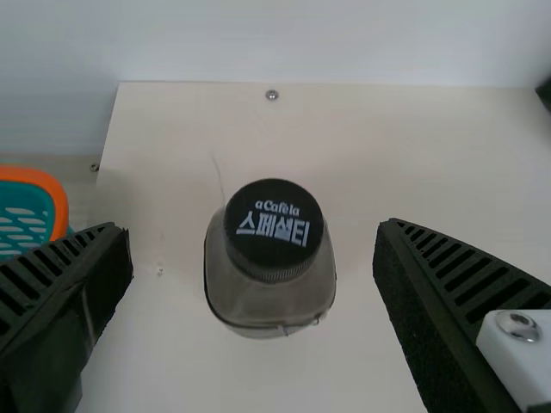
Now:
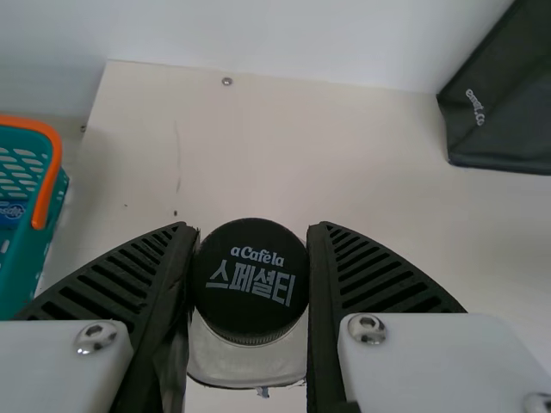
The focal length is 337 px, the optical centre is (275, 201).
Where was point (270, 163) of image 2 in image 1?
[344, 196]
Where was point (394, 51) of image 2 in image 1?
[491, 35]
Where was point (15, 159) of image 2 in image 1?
[10, 220]
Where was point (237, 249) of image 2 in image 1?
moved
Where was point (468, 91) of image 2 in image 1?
out of view
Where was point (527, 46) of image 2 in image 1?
out of view
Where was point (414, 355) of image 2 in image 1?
out of view
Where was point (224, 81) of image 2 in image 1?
[268, 94]
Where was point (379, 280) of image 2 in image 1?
on the gripper
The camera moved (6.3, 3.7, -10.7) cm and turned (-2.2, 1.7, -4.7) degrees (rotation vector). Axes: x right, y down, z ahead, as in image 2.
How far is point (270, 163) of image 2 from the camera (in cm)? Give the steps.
Match in image 1: (344, 196)
Lens distortion: small
With the camera's turn undone = (344, 196) rotated by (2.2, -1.7, 4.7) degrees = (334, 188)
Shift in x = 334 - 270 = 64 px
Pixels from centre = 334 - 275 = 59 px
Depth = (focal length * move right - pixels from centre * move ahead) / shift = (337 * 6.3 - 59 * (-10.7)) / 64 = (2123.1 - (-631.3)) / 64 = 2754.4 / 64 = 43.0 cm
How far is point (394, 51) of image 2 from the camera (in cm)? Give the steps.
Match in image 1: (491, 35)
Lens distortion: small
With the camera's turn undone = (491, 35) rotated by (2.2, -1.7, 4.7) degrees = (494, 40)
Shift in x = 494 - 394 = 100 px
Pixels from centre = 494 - 275 = 219 px
Depth = (focal length * move right - pixels from centre * move ahead) / shift = (337 * 6.3 - 219 * (-10.7)) / 100 = (2123.1 - (-2343.3)) / 100 = 4466.4 / 100 = 44.7 cm
